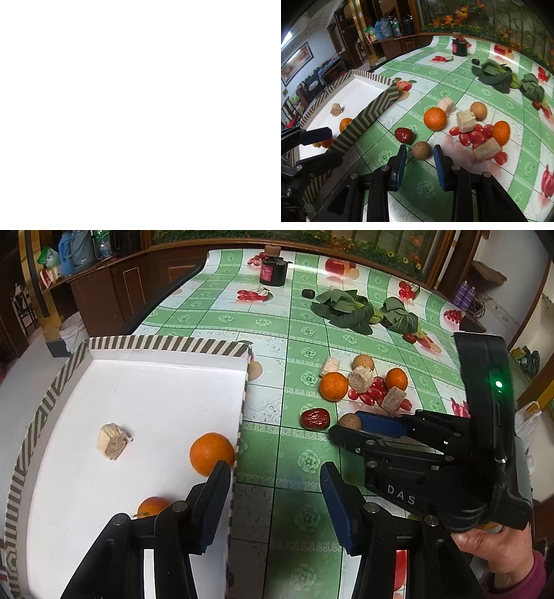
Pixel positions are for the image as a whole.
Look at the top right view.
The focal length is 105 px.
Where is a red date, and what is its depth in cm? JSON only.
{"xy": [404, 135], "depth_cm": 12.8}
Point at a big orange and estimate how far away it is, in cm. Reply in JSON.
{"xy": [434, 119], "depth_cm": 12.9}
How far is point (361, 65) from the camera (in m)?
2.905
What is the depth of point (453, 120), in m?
0.150
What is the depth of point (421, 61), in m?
0.300
